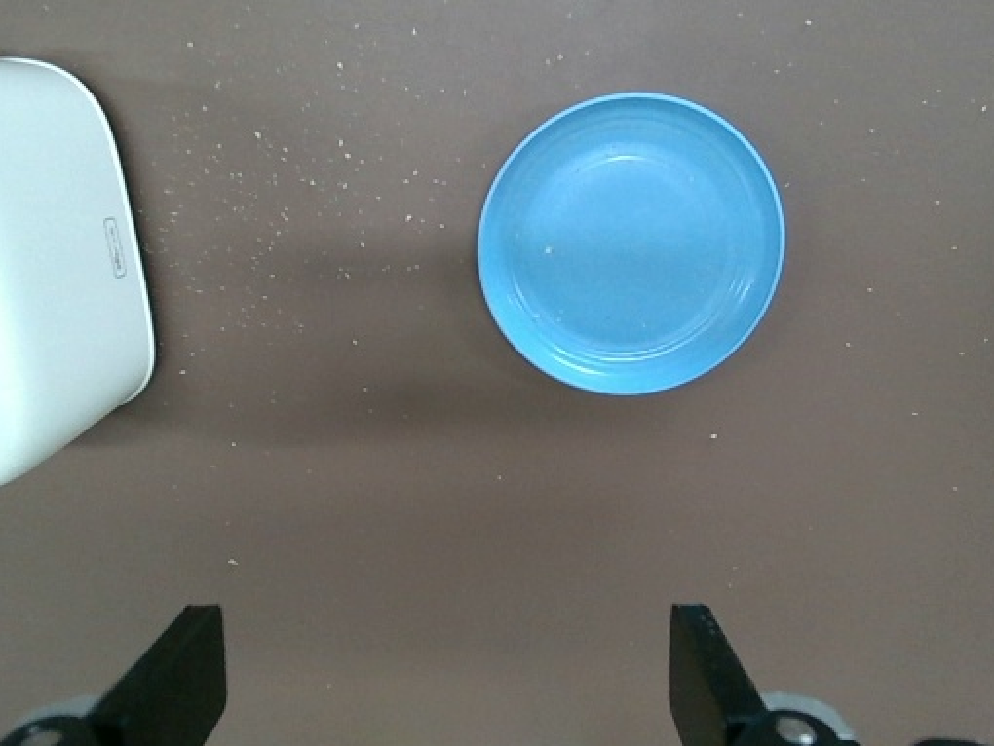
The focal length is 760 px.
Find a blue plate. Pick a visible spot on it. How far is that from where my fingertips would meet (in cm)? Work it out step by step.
Where the fingertips would meet: at (450, 620), depth ≈ 16.4 cm
Blue plate: at (632, 242), depth ≈ 50.2 cm
Forward = object depth - fingertip depth = 50.2 - 16.4 = 33.8 cm
Right of the fingertips ≈ 10.0 cm
Down from the fingertips ≈ -12.4 cm
Straight-line distance = sqrt(forward^2 + right^2 + down^2) = sqrt(33.8^2 + 10.0^2 + (-12.4)^2) = 37.4 cm
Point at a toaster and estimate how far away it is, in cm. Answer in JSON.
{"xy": [34, 250], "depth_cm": 39.0}
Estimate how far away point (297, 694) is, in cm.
62.5
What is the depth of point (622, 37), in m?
0.474
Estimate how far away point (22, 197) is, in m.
0.384
